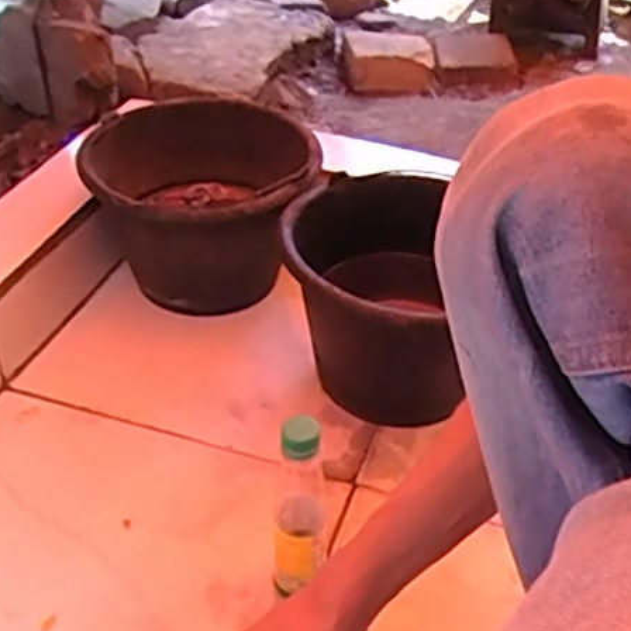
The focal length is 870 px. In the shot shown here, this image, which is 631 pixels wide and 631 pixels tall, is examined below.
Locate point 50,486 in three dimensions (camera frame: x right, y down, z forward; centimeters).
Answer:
(-25.1, 16.2, 84.0)

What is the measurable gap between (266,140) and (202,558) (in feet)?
1.972

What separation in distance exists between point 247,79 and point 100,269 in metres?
0.985

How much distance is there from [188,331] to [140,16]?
152.1 centimetres

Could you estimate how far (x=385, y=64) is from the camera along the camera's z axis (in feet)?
7.242

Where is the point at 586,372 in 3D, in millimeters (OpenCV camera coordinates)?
(94, 20, 299)

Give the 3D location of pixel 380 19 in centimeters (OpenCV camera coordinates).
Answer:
(21.3, -96.3, 279.3)

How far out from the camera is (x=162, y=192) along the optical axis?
1.106 metres

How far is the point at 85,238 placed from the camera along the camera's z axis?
1022mm

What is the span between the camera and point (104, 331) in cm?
102.1

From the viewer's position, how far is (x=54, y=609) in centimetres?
73.8

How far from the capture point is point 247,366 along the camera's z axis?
3.207 ft

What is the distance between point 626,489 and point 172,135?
38.55 inches

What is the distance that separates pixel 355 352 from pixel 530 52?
1688mm

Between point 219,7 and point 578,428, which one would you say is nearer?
point 578,428

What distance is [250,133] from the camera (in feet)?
3.790

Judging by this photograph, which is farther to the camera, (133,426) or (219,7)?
(219,7)

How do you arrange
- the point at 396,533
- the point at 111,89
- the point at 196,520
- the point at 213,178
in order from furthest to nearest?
the point at 111,89 > the point at 213,178 > the point at 196,520 > the point at 396,533

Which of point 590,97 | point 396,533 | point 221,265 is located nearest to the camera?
point 590,97

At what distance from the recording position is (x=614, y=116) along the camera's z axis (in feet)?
0.992

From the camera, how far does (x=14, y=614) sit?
28.70 inches

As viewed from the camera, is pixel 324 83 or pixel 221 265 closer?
pixel 221 265

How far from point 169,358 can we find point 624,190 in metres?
0.755
